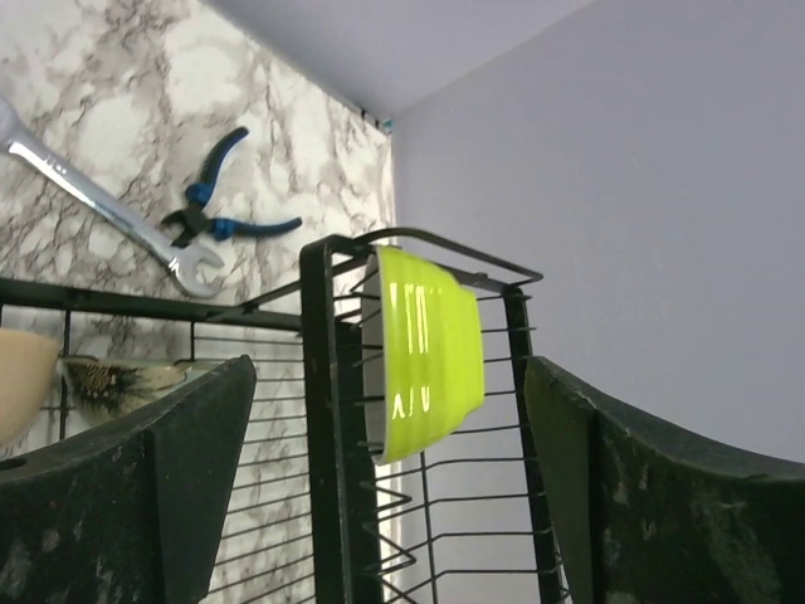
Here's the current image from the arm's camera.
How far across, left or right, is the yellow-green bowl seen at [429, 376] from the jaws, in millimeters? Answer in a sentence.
The sideways correction needed to align the end effector with the yellow-green bowl seen at [429, 376] is 16 mm right.
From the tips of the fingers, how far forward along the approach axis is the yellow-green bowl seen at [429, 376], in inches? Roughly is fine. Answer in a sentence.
The forward offset of the yellow-green bowl seen at [429, 376] from the gripper's fingertips along the tool axis is 1 in.
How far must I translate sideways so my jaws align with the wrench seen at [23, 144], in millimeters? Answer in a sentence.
I need to move sideways to line up with the wrench seen at [23, 144], and the move is 268 mm left.
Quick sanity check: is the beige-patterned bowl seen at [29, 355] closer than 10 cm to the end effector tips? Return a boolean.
false
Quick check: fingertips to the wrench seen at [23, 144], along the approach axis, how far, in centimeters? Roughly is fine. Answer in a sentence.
The along-axis distance from the fingertips to the wrench seen at [23, 144] works out to 23 cm.
